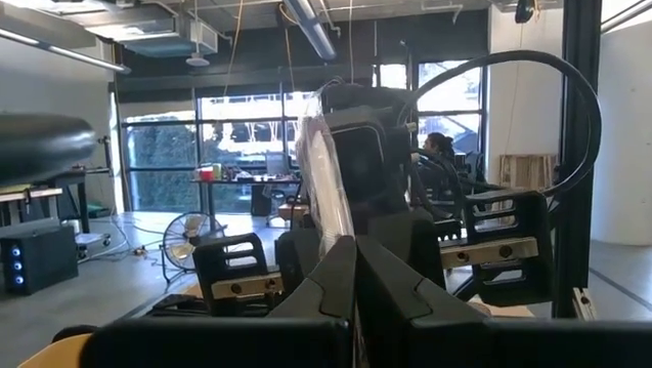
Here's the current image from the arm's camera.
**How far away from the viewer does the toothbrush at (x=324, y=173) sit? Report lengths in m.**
0.131m

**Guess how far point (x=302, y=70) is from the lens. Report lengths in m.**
4.581m

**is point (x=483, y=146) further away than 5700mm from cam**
no

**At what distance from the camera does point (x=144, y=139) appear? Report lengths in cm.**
503.1cm

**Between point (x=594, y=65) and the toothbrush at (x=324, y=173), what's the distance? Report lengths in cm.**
53.0cm

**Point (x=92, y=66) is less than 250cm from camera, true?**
no

